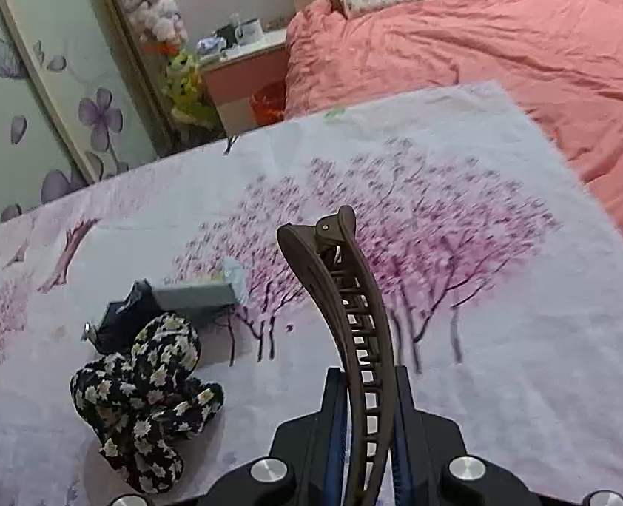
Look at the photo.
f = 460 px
estimated depth of point (227, 133) (mm)	2049
shallower of point (152, 118) and point (222, 464)	point (222, 464)
point (306, 47) distance from viewpoint (mm)	1475
point (509, 262) range from camera (mm)	230
point (463, 334) camera distance (mm)	208
range to point (572, 253) (mm)	220
spatial distance point (572, 253) to point (463, 334) (mm)	81
